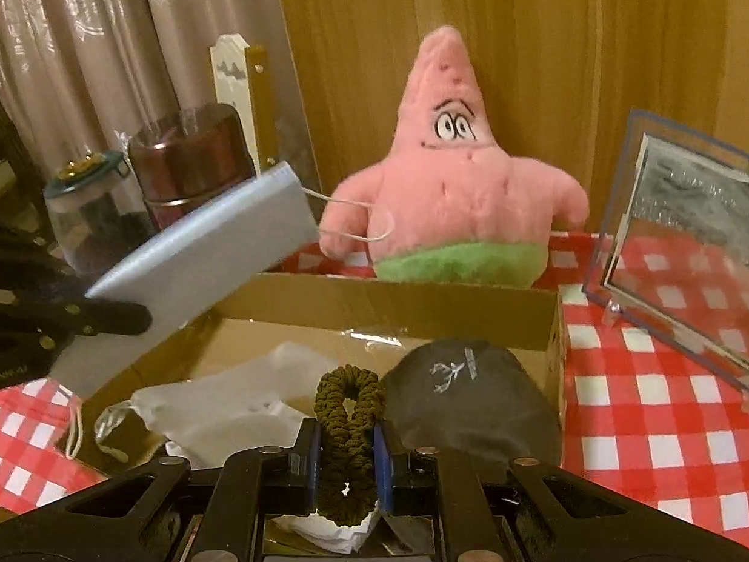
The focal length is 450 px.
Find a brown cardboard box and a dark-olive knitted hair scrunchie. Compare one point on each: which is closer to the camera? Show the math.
Brown cardboard box: at (363, 322), depth: about 38.4 cm
Dark-olive knitted hair scrunchie: at (346, 440), depth: about 12.6 cm
Compare the depths: 12.6 < 38.4
Answer: dark-olive knitted hair scrunchie
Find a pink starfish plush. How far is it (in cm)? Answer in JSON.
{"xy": [474, 213], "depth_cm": 31.6}
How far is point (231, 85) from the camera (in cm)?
94.6
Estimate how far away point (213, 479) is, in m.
0.086
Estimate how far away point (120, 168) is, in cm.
42.5
